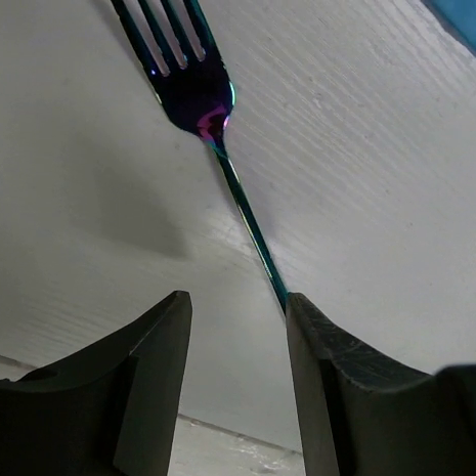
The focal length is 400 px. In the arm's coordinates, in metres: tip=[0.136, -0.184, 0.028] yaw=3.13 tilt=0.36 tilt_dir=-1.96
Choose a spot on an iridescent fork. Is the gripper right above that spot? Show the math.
Iridescent fork: at (199, 97)
Spot straight below the gripper: (229, 260)
Gap right in the picture ≈ -0.008 m
Gap up in the picture ≈ 0.067 m
Picture right, in the arm's axes = (cos(yaw), sin(yaw)) = (cos(3.13), sin(3.13)) = (-1.000, 0.012)
Picture up, in the arm's axes = (-sin(yaw), cos(yaw)) = (-0.012, -1.000)
Move = gap right × picture right + gap up × picture up = -0.008 × (-1.000, 0.012) + 0.067 × (-0.012, -1.000) = (0.007, -0.067) m
Target = tip + move = (0.136, -0.184) + (0.007, -0.067) = (0.143, -0.251) m
Length of the move = √(0.007² + (-0.067)²) = 0.067 m
Lined up (within 0.02 m)? 0.067 ≥ 0.02, so no
